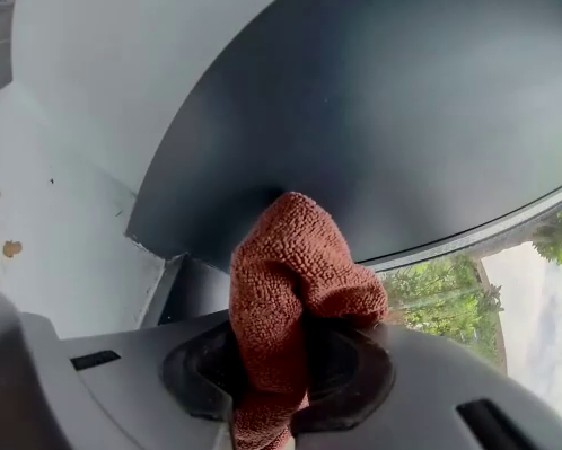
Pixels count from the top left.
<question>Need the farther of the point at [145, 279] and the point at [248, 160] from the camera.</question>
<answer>The point at [145, 279]</answer>
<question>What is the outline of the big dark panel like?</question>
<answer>It has a curved edge along the upper left and a pointed corner at the lower left.</answer>
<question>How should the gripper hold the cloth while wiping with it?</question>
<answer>Firmly, so it doesn't slip out</answer>
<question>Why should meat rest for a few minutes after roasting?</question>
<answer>Resting helps the meat keep its juices when it is cut.</answer>
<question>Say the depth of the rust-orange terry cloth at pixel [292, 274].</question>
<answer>7.3 centimetres</answer>
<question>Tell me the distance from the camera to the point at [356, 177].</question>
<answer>6.0 centimetres</answer>
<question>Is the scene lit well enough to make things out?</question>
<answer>Yes, it looks like daylight</answer>
